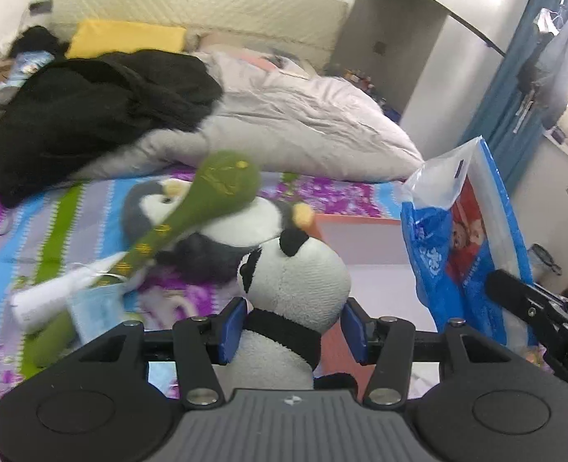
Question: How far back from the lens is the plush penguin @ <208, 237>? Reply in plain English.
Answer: From the lens, the plush penguin @ <208, 237> is about 43.9 cm away.

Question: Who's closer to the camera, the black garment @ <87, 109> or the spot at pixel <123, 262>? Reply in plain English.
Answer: Looking at the black garment @ <87, 109> and the spot at pixel <123, 262>, the camera sits closer to the spot at pixel <123, 262>.

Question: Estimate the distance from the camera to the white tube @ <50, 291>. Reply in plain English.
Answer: From where the picture was taken, the white tube @ <50, 291> is about 32.2 cm away.

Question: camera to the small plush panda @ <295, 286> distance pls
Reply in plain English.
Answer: The small plush panda @ <295, 286> appears at a camera distance of 13.4 cm.

